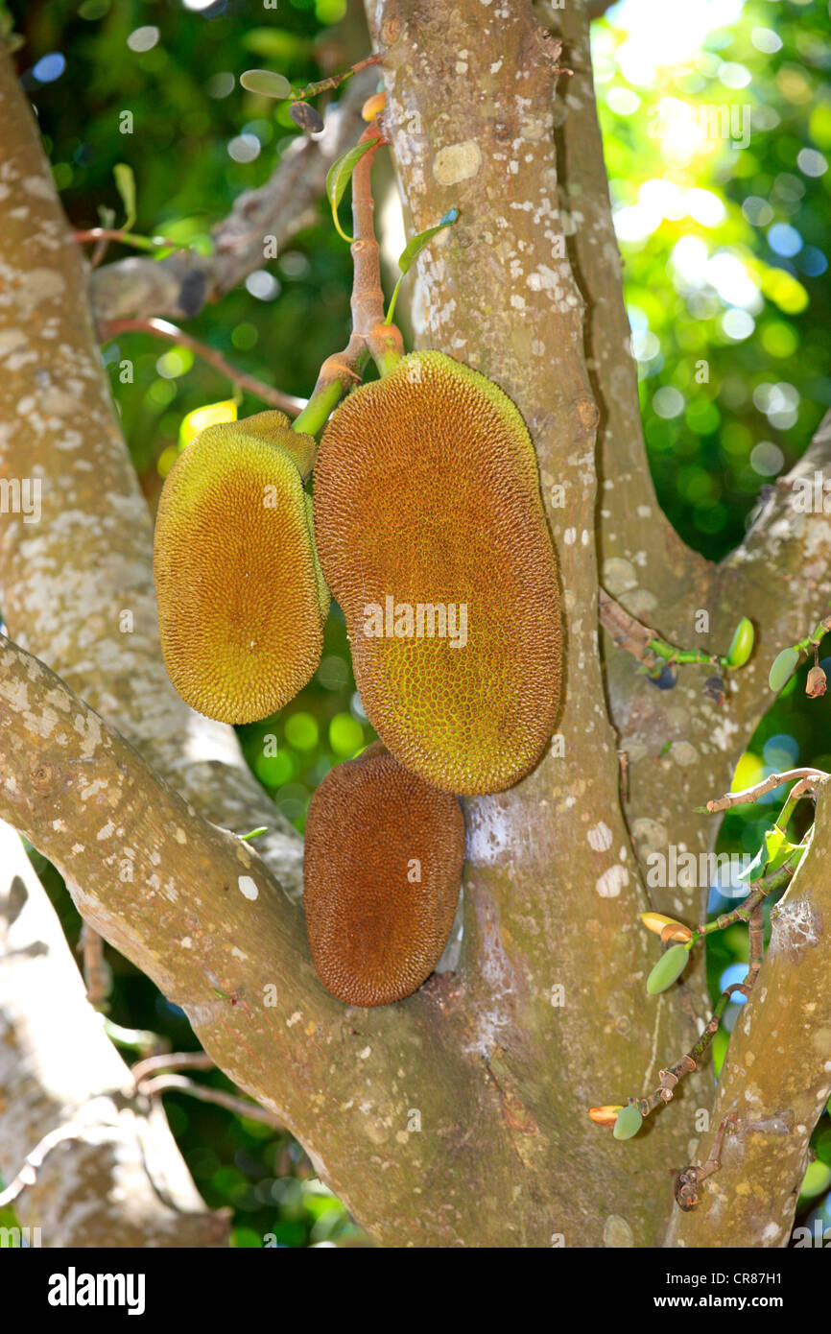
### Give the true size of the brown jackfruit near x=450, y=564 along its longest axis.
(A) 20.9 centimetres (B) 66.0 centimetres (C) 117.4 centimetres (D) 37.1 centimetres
(D)

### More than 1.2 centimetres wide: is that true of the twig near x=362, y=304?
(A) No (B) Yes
(B)

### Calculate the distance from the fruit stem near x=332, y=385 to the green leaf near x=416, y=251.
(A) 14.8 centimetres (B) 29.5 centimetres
(A)

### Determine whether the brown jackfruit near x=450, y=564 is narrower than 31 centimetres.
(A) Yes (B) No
(A)

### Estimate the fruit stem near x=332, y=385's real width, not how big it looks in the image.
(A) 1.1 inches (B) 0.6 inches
(A)

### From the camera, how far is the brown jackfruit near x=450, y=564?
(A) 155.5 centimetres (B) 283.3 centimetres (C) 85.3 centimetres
(A)

